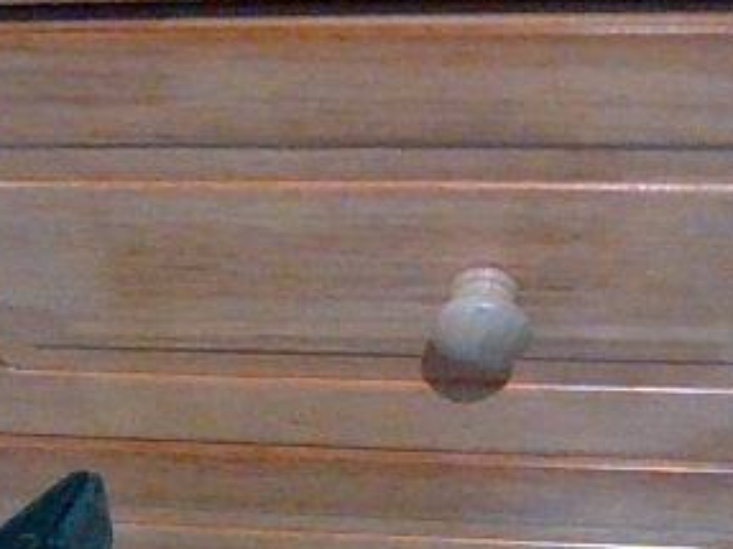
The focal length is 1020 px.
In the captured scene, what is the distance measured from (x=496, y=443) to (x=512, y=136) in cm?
11.0

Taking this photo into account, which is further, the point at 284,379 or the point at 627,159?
the point at 284,379

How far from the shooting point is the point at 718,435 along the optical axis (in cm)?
29.6

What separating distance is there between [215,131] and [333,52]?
0.04 meters

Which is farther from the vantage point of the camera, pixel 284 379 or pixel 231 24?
pixel 284 379

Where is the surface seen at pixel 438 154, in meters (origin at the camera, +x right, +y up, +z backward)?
(0.018, 0.029, -0.248)

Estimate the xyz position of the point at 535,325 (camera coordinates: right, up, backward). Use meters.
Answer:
(0.046, -0.014, -0.278)

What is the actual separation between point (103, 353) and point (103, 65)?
0.327 ft

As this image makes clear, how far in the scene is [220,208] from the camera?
0.27 metres

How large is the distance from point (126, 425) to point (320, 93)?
0.14 metres

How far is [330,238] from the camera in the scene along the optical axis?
0.27 metres

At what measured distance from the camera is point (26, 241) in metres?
0.29

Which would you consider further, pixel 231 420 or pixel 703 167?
pixel 231 420

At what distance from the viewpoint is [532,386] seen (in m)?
0.29

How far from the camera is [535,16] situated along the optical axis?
225 mm

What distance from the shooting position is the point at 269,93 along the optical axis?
244 millimetres

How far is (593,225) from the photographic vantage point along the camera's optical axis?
25.5cm

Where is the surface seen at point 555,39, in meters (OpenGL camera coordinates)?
(0.042, 0.052, -0.226)

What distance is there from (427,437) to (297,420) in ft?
0.13

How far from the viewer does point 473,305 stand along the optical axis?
26.4 cm
